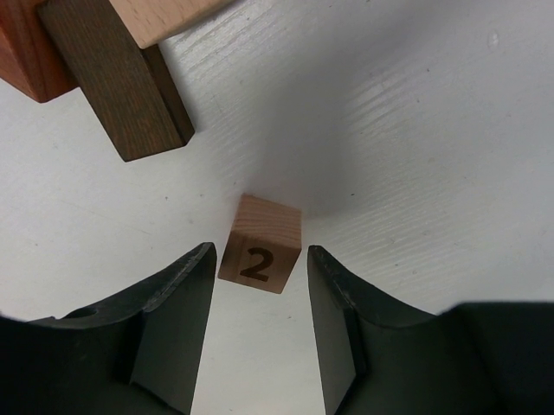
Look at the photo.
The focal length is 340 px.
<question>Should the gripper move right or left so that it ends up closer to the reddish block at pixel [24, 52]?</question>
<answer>left</answer>
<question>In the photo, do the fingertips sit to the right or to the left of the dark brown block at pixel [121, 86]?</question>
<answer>right</answer>
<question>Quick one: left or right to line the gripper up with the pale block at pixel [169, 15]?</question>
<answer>left</answer>
